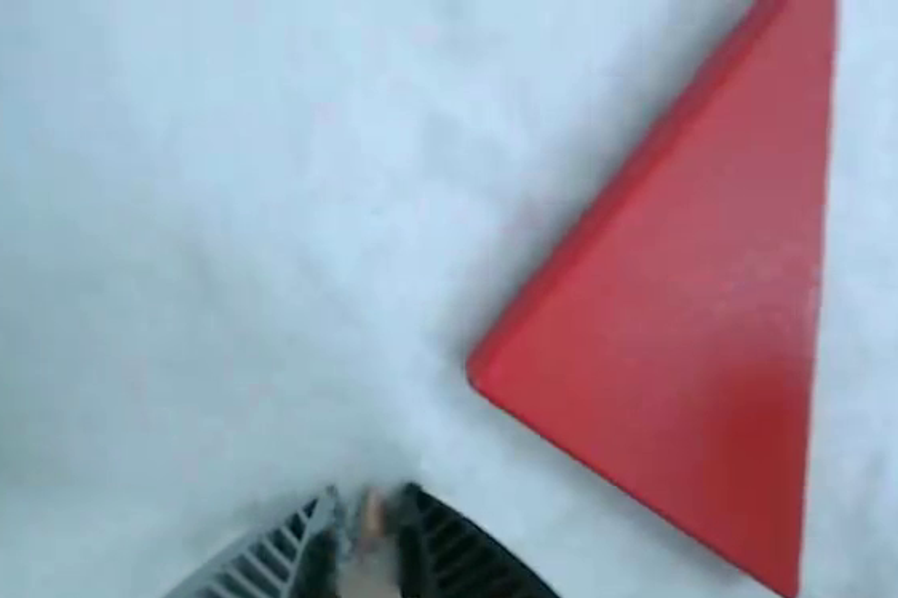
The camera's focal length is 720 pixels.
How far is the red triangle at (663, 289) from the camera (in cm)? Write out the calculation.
Real size ≈ 4.1 cm
Endpoints: (532, 279), (819, 301)
Apparent size = √((819 - 532)² + (301 - 279)²) = 288 px
Distance = focal length · real size / apparent size = 720 · 4.1 / 288 = 10.2 cm
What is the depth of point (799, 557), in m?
0.119
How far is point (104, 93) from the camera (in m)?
0.098
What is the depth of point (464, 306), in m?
0.109
